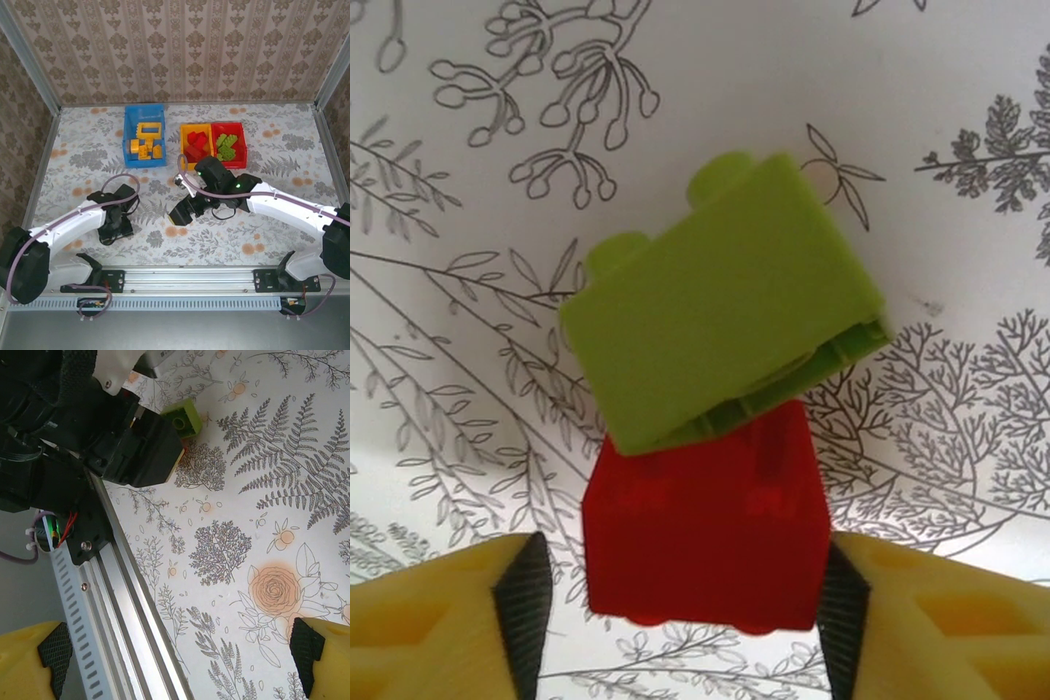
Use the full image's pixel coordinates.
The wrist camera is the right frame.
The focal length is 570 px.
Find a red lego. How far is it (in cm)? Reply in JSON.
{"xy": [702, 532], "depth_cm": 7.2}
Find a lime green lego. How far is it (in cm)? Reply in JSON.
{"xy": [716, 322], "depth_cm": 5.8}
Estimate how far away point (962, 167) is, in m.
0.080
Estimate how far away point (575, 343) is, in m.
0.064
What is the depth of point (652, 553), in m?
0.073
